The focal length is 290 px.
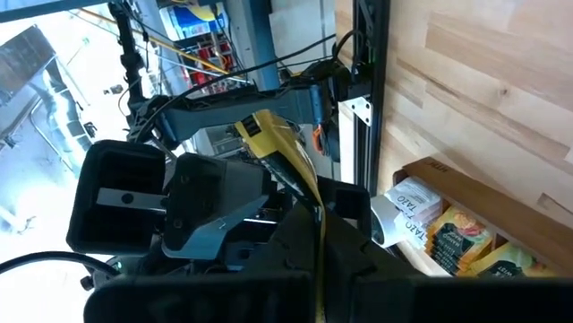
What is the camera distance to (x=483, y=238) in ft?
1.057

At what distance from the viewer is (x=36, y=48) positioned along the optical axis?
3.285 m

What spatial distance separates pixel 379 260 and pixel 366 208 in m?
0.160

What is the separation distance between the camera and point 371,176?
640 millimetres

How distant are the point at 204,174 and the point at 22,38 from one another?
14.132ft

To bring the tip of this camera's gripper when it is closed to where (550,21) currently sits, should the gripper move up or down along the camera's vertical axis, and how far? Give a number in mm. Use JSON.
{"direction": "up", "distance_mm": 136}

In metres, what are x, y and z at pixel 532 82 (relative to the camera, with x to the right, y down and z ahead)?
(0.223, -0.075, 0.262)

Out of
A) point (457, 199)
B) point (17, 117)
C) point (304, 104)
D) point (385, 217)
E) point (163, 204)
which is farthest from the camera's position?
point (17, 117)

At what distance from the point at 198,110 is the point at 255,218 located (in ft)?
1.164

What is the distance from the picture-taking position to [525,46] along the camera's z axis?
258 mm

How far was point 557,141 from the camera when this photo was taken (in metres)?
0.259

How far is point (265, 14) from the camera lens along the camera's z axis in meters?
0.716

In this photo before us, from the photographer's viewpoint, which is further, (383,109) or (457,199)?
(383,109)

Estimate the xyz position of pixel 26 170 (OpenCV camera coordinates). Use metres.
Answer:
(-2.667, 0.060, 2.912)

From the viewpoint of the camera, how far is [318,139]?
184.9 centimetres

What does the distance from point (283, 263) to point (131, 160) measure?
5.82 inches

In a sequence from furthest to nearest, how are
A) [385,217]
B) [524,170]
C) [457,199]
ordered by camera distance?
[385,217], [457,199], [524,170]

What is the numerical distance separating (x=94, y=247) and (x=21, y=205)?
3.619 m

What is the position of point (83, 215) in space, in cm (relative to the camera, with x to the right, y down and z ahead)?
(-11.3, 2.8, 15.8)

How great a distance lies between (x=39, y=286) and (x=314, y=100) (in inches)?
122.05

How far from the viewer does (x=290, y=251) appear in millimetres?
69

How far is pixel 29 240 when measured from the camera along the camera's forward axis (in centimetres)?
276.0

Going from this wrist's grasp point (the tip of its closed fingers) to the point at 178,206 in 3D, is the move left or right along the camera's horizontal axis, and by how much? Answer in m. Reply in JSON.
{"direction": "left", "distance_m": 0.071}

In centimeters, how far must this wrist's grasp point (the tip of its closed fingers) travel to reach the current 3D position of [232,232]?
9.9

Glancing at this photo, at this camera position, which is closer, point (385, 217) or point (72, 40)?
point (385, 217)

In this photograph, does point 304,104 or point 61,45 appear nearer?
point 304,104

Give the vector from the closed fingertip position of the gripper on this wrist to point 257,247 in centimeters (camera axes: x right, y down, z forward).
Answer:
(-3.1, 3.7, 8.6)
